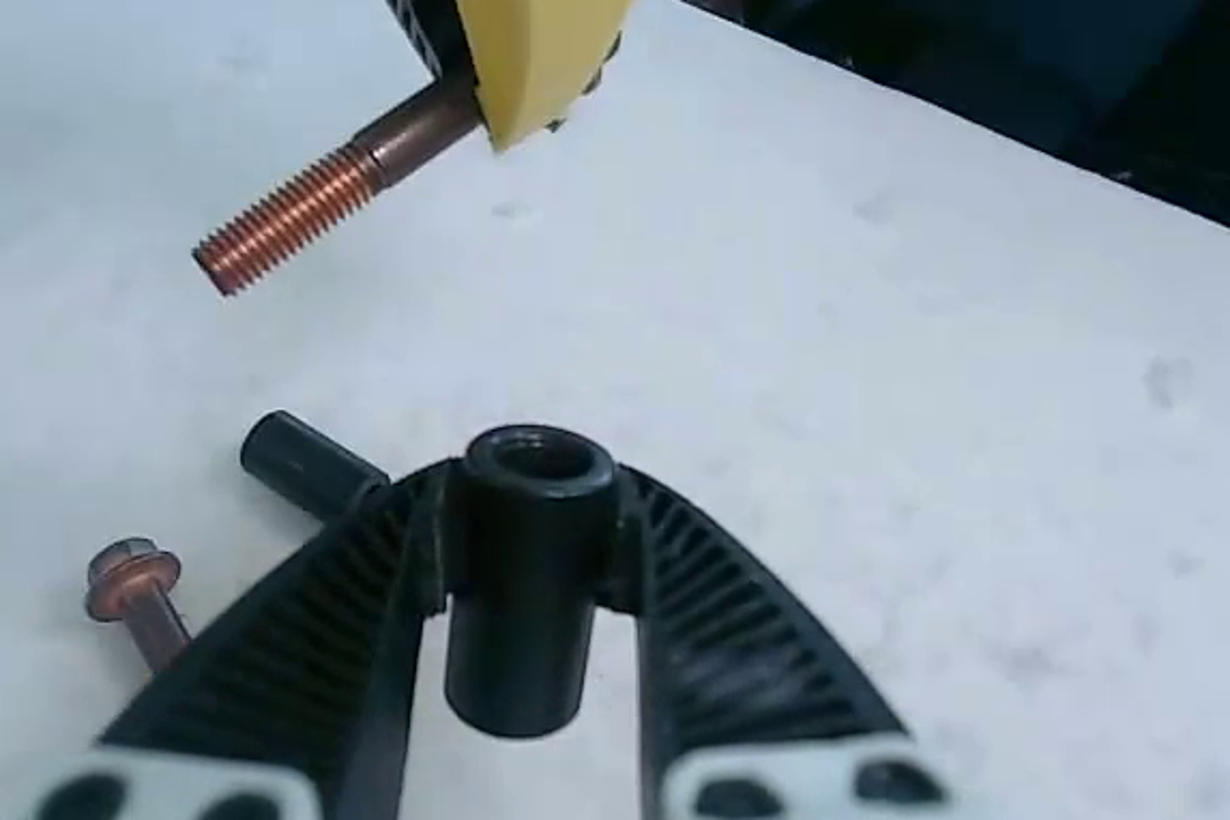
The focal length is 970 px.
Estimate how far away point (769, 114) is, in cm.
40.3
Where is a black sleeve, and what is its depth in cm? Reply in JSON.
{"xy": [524, 608], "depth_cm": 12.8}
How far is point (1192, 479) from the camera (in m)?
0.28
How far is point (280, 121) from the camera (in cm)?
35.8
